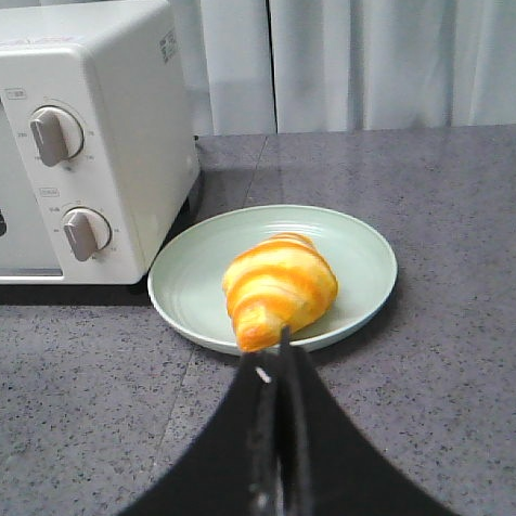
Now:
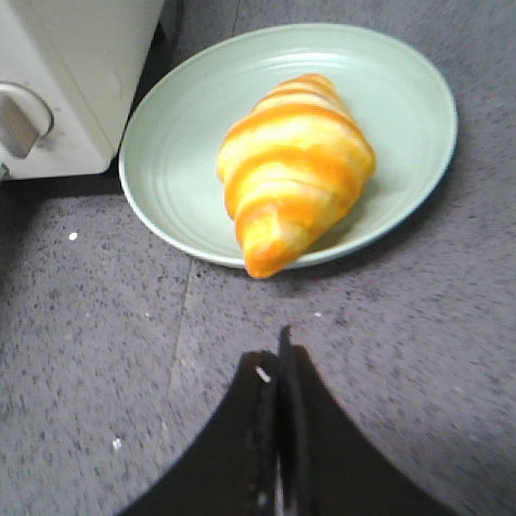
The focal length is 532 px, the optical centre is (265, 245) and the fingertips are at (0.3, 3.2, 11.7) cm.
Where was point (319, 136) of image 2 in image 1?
[298, 261]
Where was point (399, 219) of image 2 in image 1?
[353, 328]
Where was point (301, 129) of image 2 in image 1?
[287, 256]
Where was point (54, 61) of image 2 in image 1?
[125, 198]
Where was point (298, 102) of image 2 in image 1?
[286, 241]
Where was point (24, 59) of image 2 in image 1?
[105, 194]
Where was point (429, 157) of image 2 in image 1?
[377, 295]
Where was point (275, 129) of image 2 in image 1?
[268, 255]
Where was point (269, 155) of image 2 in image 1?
[262, 270]
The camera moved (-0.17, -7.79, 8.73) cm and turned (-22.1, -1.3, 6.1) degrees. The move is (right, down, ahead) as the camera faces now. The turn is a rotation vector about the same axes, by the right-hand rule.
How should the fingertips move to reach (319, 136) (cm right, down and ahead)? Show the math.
Same point in image 1: (298, 261)
Lens distortion: small
Corrected for the turn = (298, 261) rotated by (22.1, 1.3, -6.1) degrees = (303, 43)
Disparity in y = 43 − 136 = -93 px
Pixels from centre = 43 − 245 = -202 px
Depth = (focal length × move down − pixels from centre × move ahead) / disparity = (532 × (-7.79) − (-202) × 8.73) / (-93) = (-4144.28 − (-1763.46)) / (-93) = -2380.82 / (-93) = 25.6 cm
Right of the camera = (x − centre x) × depth / focal length = (319 − 265) × 25.6 / 532 = 2.6 cm
Down from the camera = (y − centre y) × depth / focal length = (136 − 245) × 25.6 / 532 = -5.2 cm
Offset = (right, down, depth) − fingertips = (2.6, -5.2, 25.6) − (0.3, 3.2, 11.7) = (2.3, -8.4, 13.9) cm
Would the fingertips close on that exact spot? no
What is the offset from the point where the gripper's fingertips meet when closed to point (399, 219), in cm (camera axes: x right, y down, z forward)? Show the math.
Same point in image 1: (353, 328)
Lens distortion: small
Corrected for the turn = (353, 328) rotated by (22.1, 1.3, -6.1) degrees = (365, 109)
Disparity in y = 109 − 219 = -110 px
Pixels from centre = 109 − 245 = -136 px
Depth = (focal length × move down − pixels from centre × move ahead) / disparity = (532 × (-7.79) − (-136) × 8.73) / (-110) = (-4144.28 − (-1187.28)) / (-110) = -2957 / (-110) = 26.9 cm
Right of the camera = (x − centre x) × depth / focal length = (399 − 265) × 26.9 / 532 = 6.8 cm
Down from the camera = (y − centre y) × depth / focal length = (219 − 245) × 26.9 / 532 = -1.3 cm
Offset = (right, down, depth) − fingertips = (6.8, -1.3, 26.9) − (0.3, 3.2, 11.7) = (6.5, -4.5, 15.2) cm
Would the fingertips close on that exact spot? no
